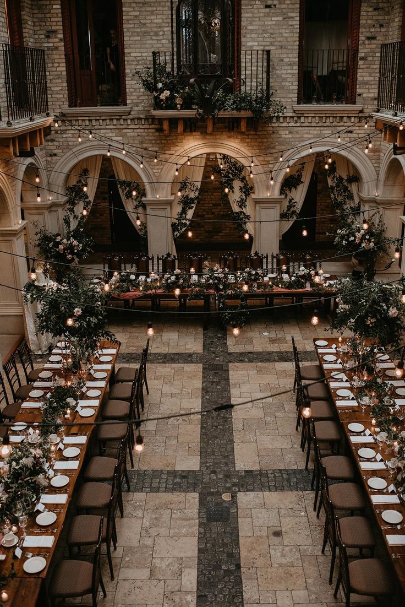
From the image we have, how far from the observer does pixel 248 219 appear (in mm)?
15078

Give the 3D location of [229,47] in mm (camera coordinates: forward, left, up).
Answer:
(7105, -298, 2858)

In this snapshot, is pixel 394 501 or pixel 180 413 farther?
pixel 180 413

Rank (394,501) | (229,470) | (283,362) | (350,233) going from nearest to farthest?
(394,501)
(229,470)
(283,362)
(350,233)

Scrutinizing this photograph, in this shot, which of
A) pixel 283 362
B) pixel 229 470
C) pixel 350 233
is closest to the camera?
pixel 229 470

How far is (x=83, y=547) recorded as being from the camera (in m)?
7.35

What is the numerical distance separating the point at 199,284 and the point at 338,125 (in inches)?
189

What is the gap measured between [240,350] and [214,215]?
7.46 meters

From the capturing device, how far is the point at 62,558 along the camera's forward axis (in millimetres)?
7090

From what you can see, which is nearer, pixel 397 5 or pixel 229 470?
pixel 229 470

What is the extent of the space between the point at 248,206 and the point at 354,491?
8.95 m

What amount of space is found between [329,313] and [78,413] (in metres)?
6.74

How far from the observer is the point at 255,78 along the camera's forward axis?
44.6 feet

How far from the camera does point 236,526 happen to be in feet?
24.8

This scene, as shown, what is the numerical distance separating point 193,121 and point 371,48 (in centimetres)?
404

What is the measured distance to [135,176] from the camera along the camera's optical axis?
50.0 feet

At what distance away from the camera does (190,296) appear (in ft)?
42.0

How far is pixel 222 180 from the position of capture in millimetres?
15508

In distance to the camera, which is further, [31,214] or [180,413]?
[31,214]

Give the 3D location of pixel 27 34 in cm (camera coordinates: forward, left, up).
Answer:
(1311, 361, 552)

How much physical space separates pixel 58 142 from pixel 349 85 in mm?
6542

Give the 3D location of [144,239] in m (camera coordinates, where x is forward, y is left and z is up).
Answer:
(15.38, 1.40, 1.54)

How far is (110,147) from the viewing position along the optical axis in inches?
559
